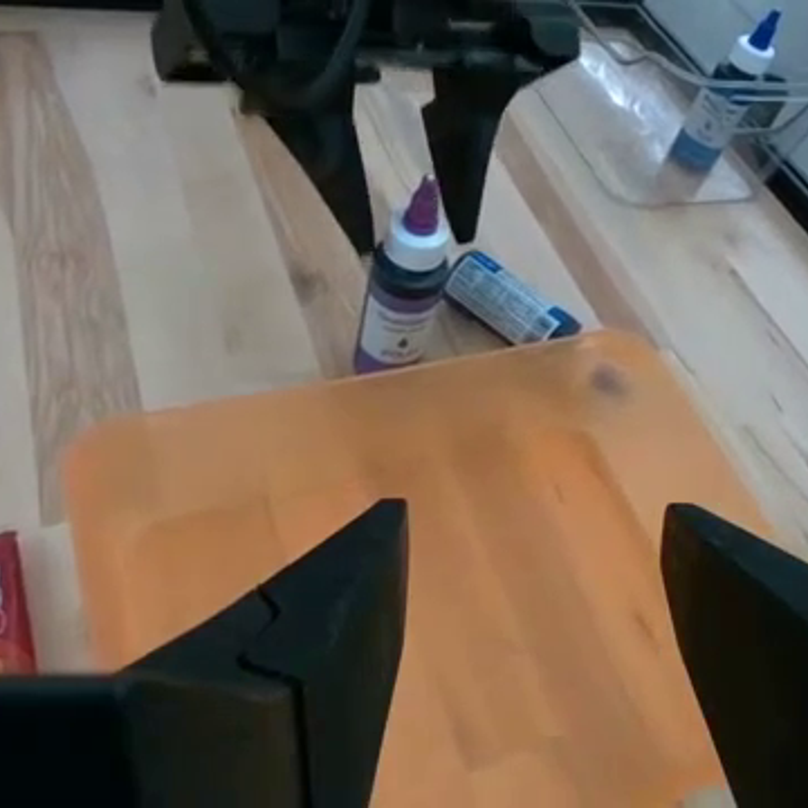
Q: Tell me whether the jaws would still fall short of the purple-capped bottle once pushed 0.4 m along their axis. (Y/N)
A: N
Q: In order to align with the purple-capped bottle, should the arm translate left or right?
A: left
Q: Project the fingertip-to-translucent orange tray near column 542, row 441 vector onto the approach axis: how long is it?
A: 0.257 m
Q: Could you work out how far sideways the hand needs to shift to line up with the translucent orange tray near column 542, row 441?
A: right: 0.027 m
